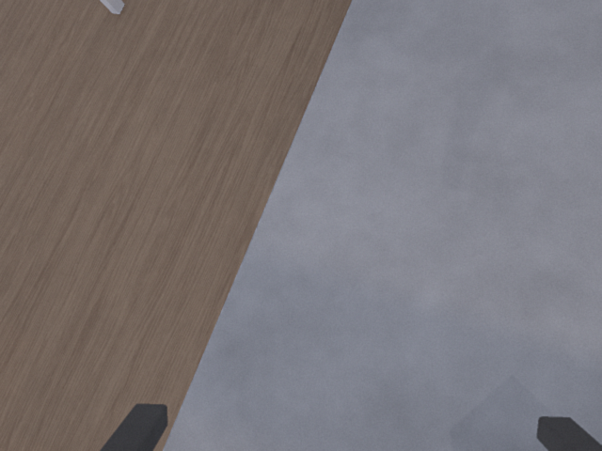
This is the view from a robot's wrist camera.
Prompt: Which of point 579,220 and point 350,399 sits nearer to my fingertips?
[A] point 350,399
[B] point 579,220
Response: [A] point 350,399

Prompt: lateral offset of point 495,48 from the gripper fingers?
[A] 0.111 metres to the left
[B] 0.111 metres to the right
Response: [B] 0.111 metres to the right

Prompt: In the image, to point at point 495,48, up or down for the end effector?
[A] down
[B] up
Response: [B] up

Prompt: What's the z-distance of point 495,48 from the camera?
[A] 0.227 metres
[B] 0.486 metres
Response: [A] 0.227 metres

